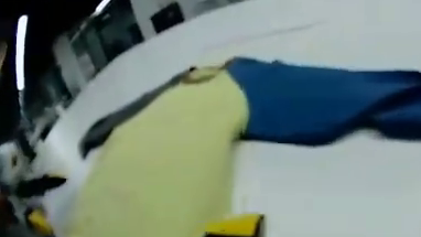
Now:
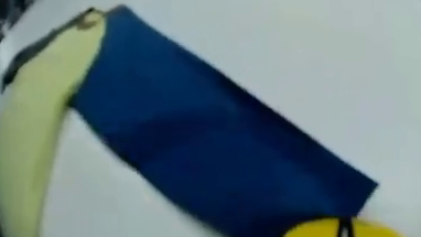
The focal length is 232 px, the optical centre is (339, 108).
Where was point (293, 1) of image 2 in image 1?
[401, 29]
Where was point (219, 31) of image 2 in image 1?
[364, 60]
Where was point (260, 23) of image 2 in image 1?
[392, 49]
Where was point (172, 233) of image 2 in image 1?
out of view
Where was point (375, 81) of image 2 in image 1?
out of view
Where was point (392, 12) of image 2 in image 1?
out of view
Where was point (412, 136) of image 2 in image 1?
out of view
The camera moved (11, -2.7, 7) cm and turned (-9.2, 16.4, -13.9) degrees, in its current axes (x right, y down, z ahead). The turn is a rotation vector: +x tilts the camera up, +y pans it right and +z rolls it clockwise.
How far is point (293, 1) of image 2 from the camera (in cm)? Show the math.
In image 1: (401, 29)
Lens distortion: too large to triangulate
Depth by eye ≈ 31.8 cm
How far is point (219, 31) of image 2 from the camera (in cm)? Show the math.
In image 1: (364, 60)
Lens distortion: too large to triangulate
Depth by eye ≈ 23.8 cm
